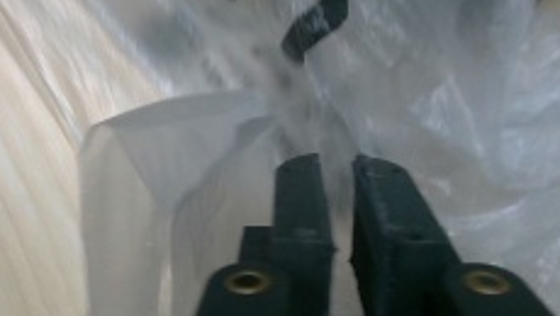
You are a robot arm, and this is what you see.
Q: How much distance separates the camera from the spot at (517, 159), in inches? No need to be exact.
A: 5in
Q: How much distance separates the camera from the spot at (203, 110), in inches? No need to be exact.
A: 5in
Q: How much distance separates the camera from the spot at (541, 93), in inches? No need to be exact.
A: 5in
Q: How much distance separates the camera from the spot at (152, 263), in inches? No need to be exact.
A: 5in
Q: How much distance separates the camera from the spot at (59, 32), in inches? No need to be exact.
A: 6in
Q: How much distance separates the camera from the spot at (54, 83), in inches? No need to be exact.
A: 6in
